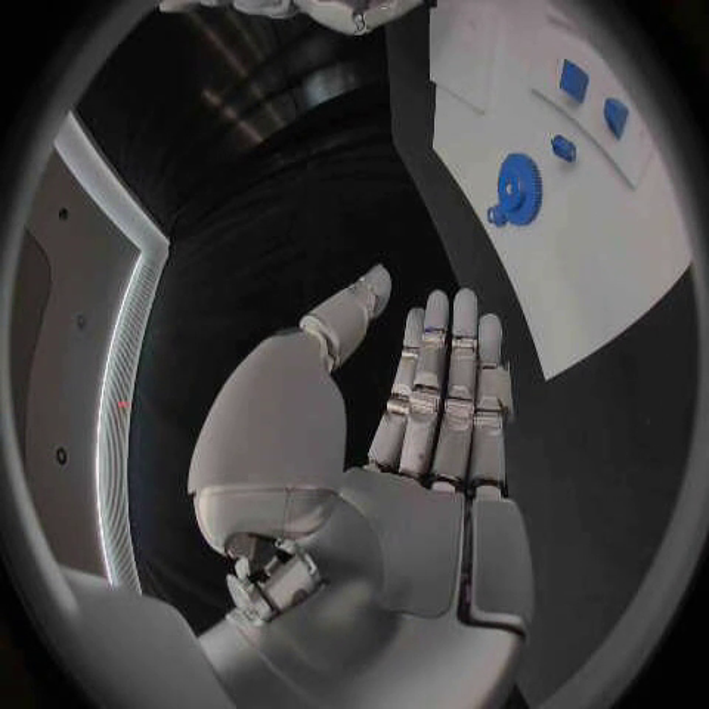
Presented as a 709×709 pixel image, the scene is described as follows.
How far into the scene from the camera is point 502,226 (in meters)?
0.172

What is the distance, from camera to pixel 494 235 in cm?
19.5

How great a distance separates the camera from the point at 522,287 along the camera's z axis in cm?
16.8

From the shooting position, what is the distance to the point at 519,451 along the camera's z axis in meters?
0.227

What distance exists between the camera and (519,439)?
226 millimetres

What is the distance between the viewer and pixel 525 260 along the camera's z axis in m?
0.154

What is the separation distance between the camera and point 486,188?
179 millimetres

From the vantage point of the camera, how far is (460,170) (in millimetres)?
223

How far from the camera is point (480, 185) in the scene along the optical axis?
0.188 metres
